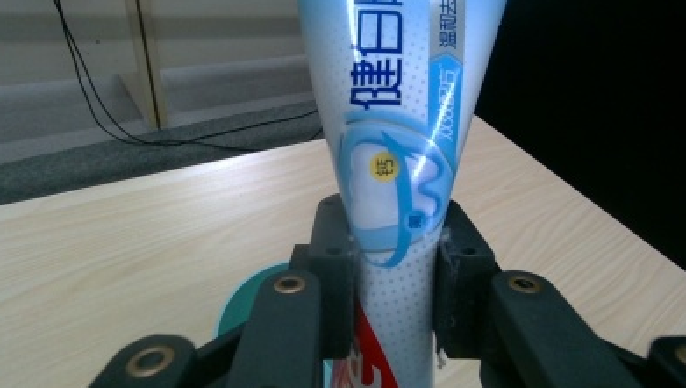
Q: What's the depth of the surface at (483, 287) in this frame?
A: 3.1 in
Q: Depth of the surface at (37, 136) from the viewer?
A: 53.7 in
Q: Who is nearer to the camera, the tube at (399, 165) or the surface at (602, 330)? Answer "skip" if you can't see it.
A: the tube at (399, 165)
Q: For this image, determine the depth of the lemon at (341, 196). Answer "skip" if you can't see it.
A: skip
